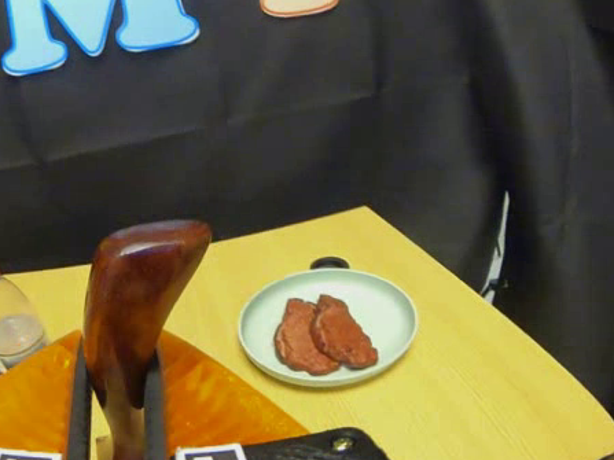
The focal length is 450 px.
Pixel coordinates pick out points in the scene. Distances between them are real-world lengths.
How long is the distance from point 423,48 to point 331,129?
28.9 cm

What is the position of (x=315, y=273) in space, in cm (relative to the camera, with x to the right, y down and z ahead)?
(1.4, 6.6, 59.6)

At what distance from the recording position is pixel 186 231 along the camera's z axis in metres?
0.10

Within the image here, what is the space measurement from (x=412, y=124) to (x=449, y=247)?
341mm

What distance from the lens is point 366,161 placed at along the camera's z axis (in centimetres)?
90.5

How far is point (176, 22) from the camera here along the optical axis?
2.187 ft

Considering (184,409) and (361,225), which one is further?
(361,225)

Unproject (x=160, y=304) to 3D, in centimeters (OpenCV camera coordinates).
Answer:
(-3.3, 2.0, 9.9)

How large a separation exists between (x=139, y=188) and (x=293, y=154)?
0.30 m

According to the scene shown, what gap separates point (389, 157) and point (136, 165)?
0.52 meters

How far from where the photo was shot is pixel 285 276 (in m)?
0.64

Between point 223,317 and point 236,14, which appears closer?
point 223,317

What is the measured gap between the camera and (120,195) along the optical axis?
2.468 feet

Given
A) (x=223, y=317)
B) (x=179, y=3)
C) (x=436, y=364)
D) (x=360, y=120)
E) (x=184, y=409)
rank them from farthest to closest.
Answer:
(x=360, y=120), (x=179, y=3), (x=223, y=317), (x=436, y=364), (x=184, y=409)

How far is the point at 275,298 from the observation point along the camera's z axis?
569 millimetres

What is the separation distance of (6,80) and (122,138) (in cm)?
24.4

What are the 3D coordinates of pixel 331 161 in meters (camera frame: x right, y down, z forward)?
(0.052, -0.150, 0.881)

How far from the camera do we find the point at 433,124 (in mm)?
915

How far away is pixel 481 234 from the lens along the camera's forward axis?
104.2cm

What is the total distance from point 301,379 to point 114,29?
67.4 cm

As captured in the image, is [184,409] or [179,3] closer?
[184,409]

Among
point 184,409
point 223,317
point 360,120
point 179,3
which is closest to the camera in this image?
point 184,409

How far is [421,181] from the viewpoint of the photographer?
0.96 meters
